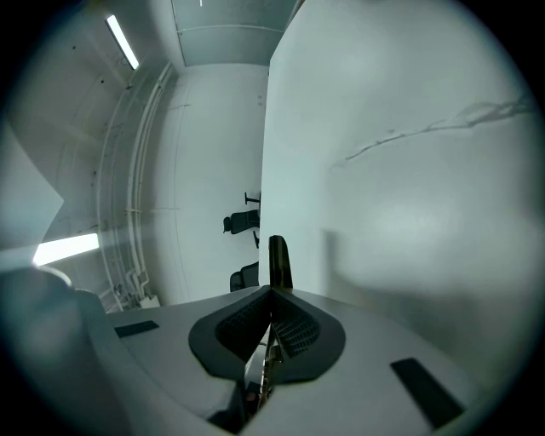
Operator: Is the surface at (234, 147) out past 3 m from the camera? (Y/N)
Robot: N
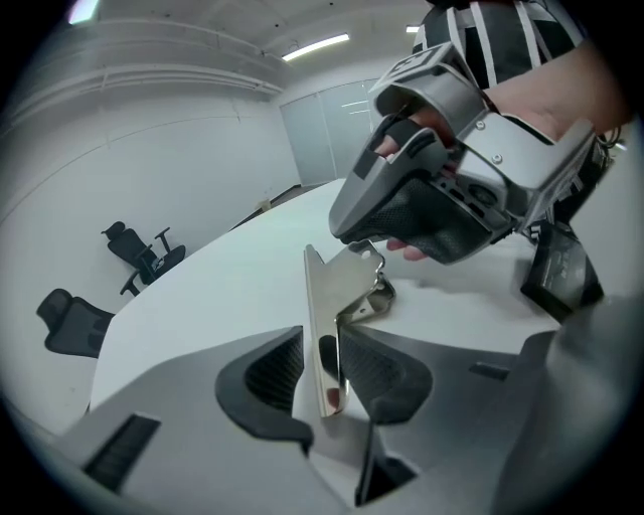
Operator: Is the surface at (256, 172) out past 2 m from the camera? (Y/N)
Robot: Y
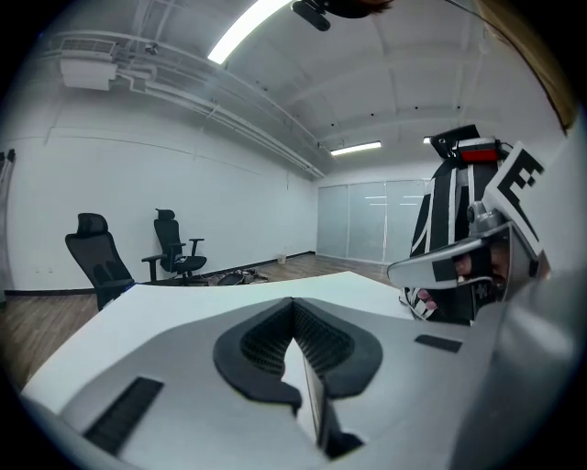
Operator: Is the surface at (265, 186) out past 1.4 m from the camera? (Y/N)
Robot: Y
